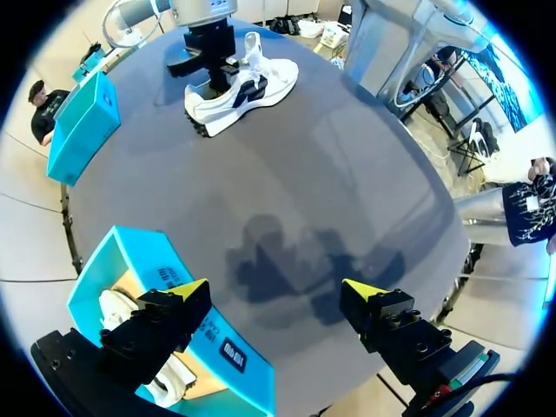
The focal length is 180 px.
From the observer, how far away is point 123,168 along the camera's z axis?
0.34 meters

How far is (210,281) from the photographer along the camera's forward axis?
312mm

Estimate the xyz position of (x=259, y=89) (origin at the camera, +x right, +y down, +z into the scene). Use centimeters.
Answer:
(-3.6, -26.0, 32.3)

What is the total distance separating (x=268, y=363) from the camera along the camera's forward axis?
11.12 inches

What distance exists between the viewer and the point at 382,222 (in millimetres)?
340

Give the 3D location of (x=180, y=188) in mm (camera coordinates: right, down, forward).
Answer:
(-198, -50, 339)

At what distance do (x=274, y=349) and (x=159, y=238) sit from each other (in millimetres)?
312

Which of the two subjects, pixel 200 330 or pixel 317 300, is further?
pixel 317 300

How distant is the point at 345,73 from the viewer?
40.9 cm

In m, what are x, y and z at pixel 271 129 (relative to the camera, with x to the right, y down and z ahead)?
(-0.011, -0.177, 0.366)

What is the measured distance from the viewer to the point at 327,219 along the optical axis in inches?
13.31

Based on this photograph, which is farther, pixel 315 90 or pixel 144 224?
pixel 315 90

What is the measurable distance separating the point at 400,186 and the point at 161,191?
21.06 inches

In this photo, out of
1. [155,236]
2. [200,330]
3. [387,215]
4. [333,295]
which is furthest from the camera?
[387,215]

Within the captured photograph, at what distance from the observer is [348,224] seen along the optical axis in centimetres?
33.7

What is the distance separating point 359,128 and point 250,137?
0.26 m

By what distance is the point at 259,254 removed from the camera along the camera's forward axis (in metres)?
0.32

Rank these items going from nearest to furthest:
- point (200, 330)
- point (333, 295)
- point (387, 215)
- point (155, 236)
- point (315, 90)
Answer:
point (200, 330) → point (155, 236) → point (333, 295) → point (387, 215) → point (315, 90)

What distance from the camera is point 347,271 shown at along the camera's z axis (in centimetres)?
32.3

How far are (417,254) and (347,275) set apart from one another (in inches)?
7.68

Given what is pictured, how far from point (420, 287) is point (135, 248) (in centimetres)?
57.9

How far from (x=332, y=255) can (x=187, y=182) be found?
0.32m

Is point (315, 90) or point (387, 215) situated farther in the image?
point (315, 90)
